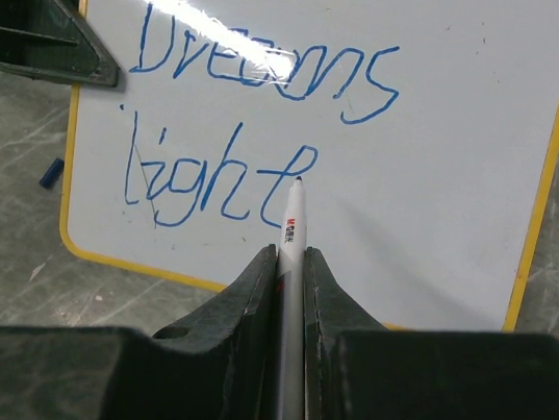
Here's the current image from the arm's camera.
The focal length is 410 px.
Input: Estimate the distance from the camera to the surface at (279, 42). In m, please. Digits only.
Output: 0.238
Input: Quick one: depth of the surface at (148, 299)? In m, please. Digits only.
Output: 0.489
Input: Let me check the distance from the surface at (34, 104) to the surface at (56, 302). In m, please. Digits only.
Output: 0.286
Input: What's the camera depth reading for the surface at (220, 21)? In m, please. Digits only.
Output: 0.246
Input: how far away is the surface at (148, 299) from the surface at (41, 171)
In m, please. Digits only.
Output: 0.233
